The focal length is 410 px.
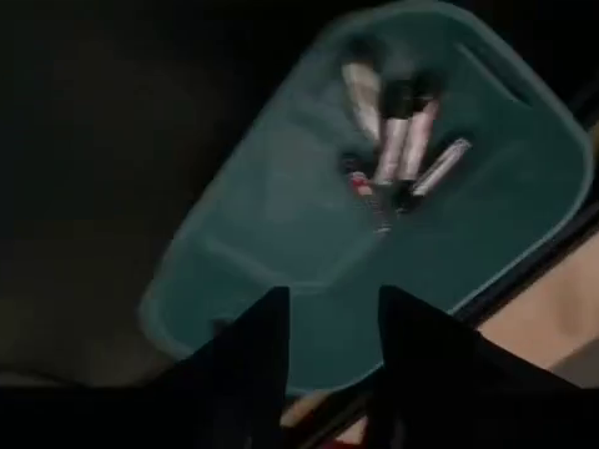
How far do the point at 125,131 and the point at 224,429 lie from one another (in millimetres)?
155

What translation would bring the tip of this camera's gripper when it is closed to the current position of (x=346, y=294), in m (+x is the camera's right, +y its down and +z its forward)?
(0.013, 0.016, 0.093)

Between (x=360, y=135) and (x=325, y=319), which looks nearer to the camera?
(x=360, y=135)

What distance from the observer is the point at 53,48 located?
0.147m

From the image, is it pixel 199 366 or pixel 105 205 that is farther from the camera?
pixel 105 205

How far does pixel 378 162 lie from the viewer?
0.173m

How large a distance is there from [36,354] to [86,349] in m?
0.033

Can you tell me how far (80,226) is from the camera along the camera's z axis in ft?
0.639

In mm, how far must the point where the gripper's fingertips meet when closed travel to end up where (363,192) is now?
83

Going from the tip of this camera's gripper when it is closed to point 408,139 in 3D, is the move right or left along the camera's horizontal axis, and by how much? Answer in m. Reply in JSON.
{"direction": "right", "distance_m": 0.034}

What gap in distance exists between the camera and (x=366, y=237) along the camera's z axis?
0.199m

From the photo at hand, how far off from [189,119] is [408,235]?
0.108 m

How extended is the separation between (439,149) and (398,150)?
1.9 centimetres

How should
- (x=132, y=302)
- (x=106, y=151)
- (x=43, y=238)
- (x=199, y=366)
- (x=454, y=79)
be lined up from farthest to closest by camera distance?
(x=132, y=302) → (x=43, y=238) → (x=106, y=151) → (x=454, y=79) → (x=199, y=366)

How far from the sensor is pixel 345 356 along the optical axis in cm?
18.3

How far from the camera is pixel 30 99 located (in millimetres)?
157

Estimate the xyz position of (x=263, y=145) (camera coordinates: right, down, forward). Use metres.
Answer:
(-0.015, -0.033, 0.169)

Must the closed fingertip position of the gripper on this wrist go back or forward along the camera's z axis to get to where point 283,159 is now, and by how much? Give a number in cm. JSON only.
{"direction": "forward", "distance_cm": 6.4}

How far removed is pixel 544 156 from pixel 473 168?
0.033 meters

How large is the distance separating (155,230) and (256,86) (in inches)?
3.44

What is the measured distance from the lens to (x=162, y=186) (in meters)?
0.184

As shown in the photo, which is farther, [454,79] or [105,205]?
[105,205]

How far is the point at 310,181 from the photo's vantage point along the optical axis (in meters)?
0.180

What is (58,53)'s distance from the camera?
148 mm

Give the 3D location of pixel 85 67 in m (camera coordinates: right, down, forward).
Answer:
(-0.080, -0.059, 0.152)

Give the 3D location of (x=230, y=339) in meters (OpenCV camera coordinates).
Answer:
(-0.012, 0.020, 0.071)

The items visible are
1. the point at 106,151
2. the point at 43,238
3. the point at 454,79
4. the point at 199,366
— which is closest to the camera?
the point at 199,366
